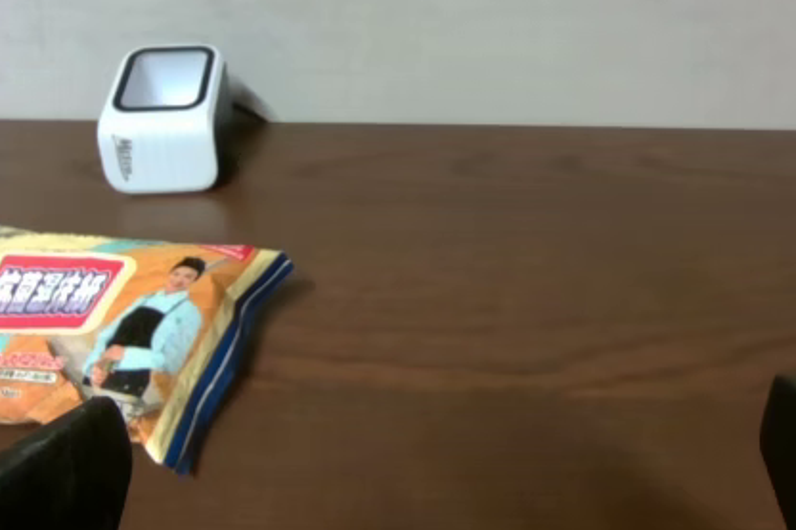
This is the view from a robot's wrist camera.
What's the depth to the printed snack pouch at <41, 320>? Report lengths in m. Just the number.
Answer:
0.309
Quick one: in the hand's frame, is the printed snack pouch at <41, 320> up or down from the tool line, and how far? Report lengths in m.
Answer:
0.103 down
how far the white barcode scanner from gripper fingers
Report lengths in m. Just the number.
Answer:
0.441
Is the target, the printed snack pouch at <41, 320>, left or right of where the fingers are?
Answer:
left
